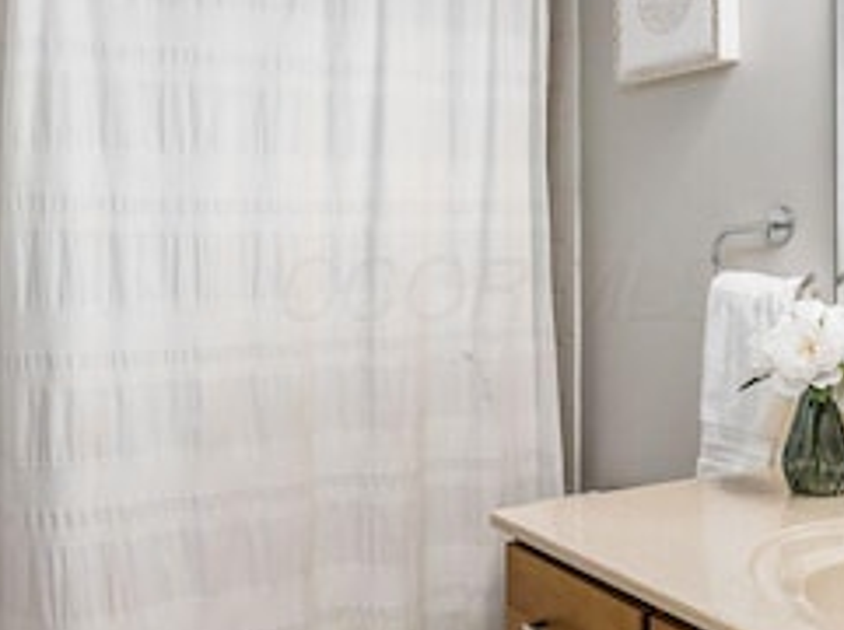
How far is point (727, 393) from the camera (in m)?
1.63
